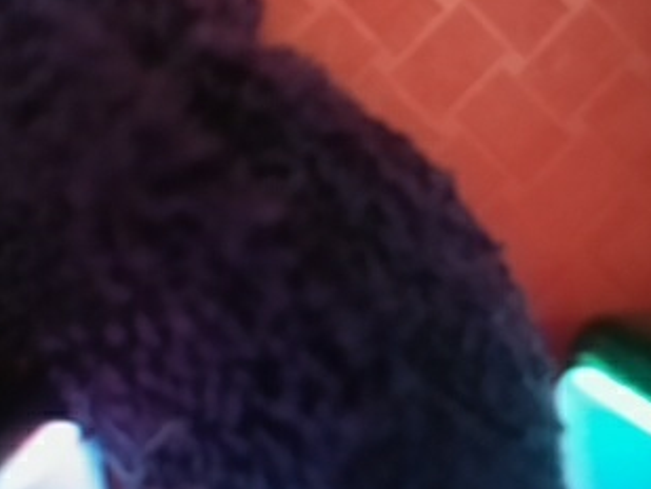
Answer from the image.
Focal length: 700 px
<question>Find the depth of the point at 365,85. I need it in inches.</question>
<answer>2.4</answer>
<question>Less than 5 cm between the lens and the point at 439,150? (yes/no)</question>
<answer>No</answer>
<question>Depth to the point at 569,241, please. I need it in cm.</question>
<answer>6.4</answer>
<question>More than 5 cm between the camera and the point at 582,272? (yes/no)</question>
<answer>Yes</answer>
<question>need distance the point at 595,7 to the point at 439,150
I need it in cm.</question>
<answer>2.0</answer>
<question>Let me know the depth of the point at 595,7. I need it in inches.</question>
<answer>2.4</answer>
